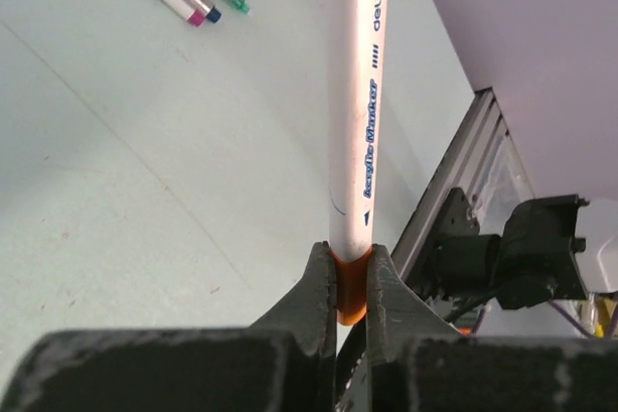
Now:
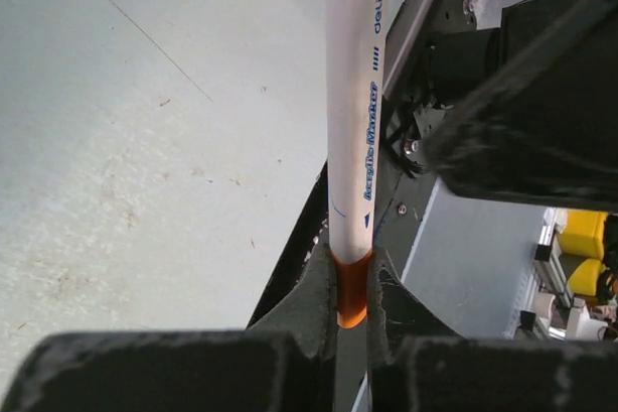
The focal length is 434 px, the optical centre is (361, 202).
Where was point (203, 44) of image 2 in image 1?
[252, 245]
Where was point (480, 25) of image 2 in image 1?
[482, 229]
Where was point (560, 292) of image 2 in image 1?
out of view
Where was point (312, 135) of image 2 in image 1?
hidden
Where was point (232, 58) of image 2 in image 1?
[272, 256]
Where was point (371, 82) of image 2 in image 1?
moved
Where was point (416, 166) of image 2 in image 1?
hidden
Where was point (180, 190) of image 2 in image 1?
hidden
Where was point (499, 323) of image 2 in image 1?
out of view
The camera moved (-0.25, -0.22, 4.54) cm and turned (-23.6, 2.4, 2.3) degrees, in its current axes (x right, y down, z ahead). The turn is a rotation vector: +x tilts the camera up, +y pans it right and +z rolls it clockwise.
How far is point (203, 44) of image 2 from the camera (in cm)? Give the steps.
Match in image 1: (252, 245)
Lens distortion: small
Corrected for the turn = (252, 245) rotated by (23.6, -2.4, -2.3) degrees = (225, 66)
Disparity in x = 225 − 203 = 22 px
Pixels from centre = 225 − 361 = -136 px
Depth = (focal length × move right − pixels from centre × move ahead) ÷ disparity = (434 × (-0.25) − (-136) × 4.54) ÷ 22 = (-108.5 − (-617.44)) ÷ 22 = 508.94 ÷ 22 = 23.1 cm
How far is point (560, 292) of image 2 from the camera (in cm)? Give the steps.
Match in image 1: out of view, so can't triangulate
Estimated depth ≈ 83.7 cm
